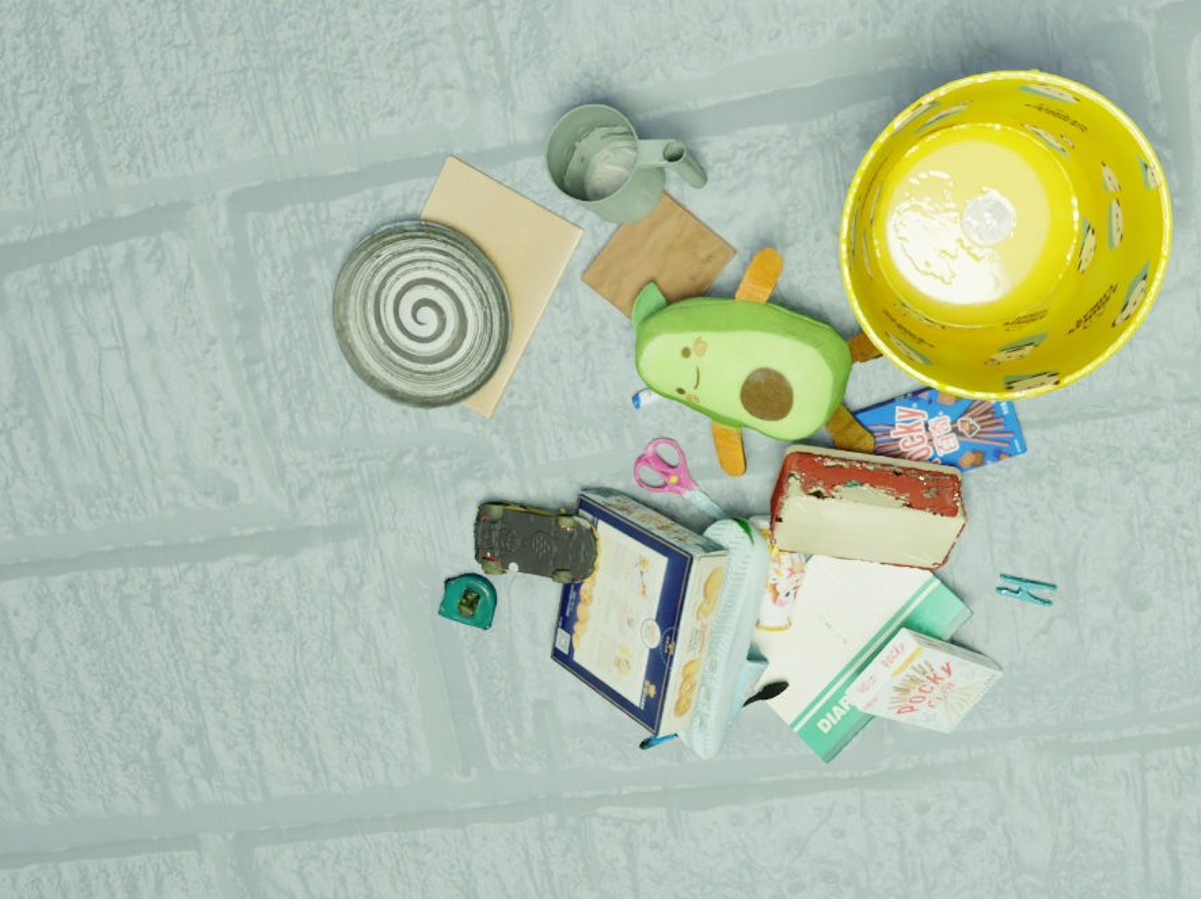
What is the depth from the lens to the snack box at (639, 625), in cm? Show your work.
Edge pixels: (661, 512), (617, 707)
Physical size across the view ≈ 18.9 cm
Size in pixels = √((661 - 617)² + (707 - 512)²) = 200 px
Focal length ≈ 1250 px
Depth = focal length · physical size / size in pixels = 1250 · 18.9 / 200 = 118.1 cm
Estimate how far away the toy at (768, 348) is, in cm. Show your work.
Edge pixels: (634, 354), (876, 354)
Physical size across the view ≈ 21.7 cm
Size in pixels = 876 - 634 = 242 px
Depth = focal length · physical size / size in pixels = 1250 · 21.7 / 242 = 112.1 cm
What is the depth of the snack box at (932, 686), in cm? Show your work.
Edge pixels: (845, 699), (1001, 671)
Physical size across the view ≈ 14.8 cm
Size in pixels = √((1001 - 845)² + (699 - 671)²) = 158 px
Depth = focal length · physical size / size in pixels = 1250 · 14.8 / 158 = 117.1 cm
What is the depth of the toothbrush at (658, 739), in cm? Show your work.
Edge pixels: (640, 748), (787, 683)
Physical size across the view ≈ 16.1 cm
Size in pixels = √((787 - 640)² + (748 - 683)²) = 161 px
Depth = focal length · physical size / size in pixels = 1250 · 16.1 / 161 = 125.0 cm
